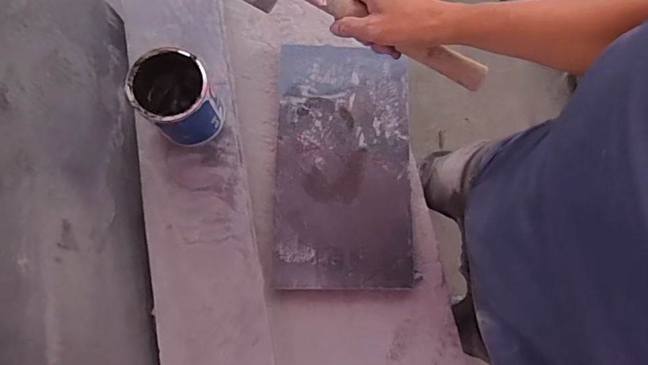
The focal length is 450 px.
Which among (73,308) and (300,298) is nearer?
(73,308)

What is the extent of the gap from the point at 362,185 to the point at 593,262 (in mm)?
502

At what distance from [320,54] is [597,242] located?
62.0cm

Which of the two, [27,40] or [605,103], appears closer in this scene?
[605,103]

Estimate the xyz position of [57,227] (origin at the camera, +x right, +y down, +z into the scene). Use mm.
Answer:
(-292, 49, 514)

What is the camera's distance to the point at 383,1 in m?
0.50

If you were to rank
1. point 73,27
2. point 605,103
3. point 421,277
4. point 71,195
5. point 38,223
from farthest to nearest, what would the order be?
point 421,277 → point 73,27 → point 71,195 → point 38,223 → point 605,103

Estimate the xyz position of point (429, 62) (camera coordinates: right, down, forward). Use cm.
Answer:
(13.3, -15.1, 55.8)

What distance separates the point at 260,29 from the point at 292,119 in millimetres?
193

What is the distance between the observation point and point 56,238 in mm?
502

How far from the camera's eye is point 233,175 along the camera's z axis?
27.21 inches

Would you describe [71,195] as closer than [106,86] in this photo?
Yes

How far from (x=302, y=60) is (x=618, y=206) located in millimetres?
629

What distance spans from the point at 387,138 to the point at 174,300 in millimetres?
410

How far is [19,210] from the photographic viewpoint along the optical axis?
1.498ft

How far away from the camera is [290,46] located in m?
0.78

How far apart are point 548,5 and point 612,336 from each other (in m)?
0.34

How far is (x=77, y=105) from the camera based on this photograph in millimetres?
597

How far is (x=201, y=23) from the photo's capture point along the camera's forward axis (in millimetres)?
748

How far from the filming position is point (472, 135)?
158.7 cm

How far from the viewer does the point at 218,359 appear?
2.120 ft

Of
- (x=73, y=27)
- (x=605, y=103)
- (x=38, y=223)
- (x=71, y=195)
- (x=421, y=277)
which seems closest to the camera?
(x=605, y=103)

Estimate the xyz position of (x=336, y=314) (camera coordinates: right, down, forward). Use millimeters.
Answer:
(20, 207, 724)
